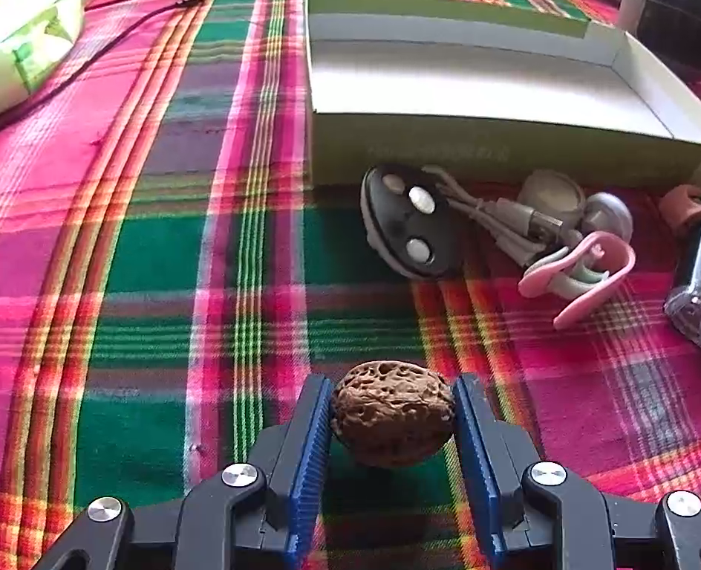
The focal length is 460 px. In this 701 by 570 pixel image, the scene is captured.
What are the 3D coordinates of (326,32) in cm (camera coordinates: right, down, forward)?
(-1.8, -15.9, 25.9)

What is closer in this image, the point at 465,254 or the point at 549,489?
the point at 549,489

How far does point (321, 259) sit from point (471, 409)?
8.5 cm

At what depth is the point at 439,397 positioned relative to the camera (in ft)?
0.344

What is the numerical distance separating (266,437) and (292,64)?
224 millimetres

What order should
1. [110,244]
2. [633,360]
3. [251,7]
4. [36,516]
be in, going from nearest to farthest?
[36,516] < [633,360] < [110,244] < [251,7]

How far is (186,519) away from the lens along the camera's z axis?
0.216 ft

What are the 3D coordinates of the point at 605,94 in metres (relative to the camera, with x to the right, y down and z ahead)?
(0.173, -0.131, 0.259)

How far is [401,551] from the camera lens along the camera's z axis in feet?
0.354

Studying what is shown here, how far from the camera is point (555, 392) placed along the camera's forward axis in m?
0.137

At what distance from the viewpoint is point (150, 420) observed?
0.413 ft

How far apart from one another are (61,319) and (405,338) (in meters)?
0.124

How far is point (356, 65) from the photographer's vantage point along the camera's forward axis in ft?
0.806

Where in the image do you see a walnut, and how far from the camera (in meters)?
[393,412], 0.100 meters

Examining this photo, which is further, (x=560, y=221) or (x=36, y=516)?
(x=560, y=221)

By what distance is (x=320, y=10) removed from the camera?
246mm

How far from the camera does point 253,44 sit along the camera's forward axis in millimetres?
262

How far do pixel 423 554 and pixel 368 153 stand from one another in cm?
13.9

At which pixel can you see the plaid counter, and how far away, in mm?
(131,286), 154 mm
